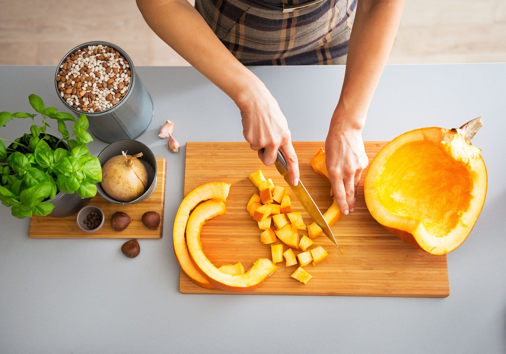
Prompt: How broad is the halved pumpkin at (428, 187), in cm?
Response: 20 cm

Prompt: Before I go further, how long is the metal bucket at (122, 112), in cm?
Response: 18 cm

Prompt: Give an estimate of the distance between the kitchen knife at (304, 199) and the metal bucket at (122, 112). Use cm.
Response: 34 cm

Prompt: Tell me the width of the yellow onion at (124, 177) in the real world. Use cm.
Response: 8 cm

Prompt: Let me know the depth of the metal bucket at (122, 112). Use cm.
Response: 76 cm

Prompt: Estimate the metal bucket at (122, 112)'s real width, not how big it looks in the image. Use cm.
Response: 12 cm

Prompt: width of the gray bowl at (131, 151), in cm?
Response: 11 cm

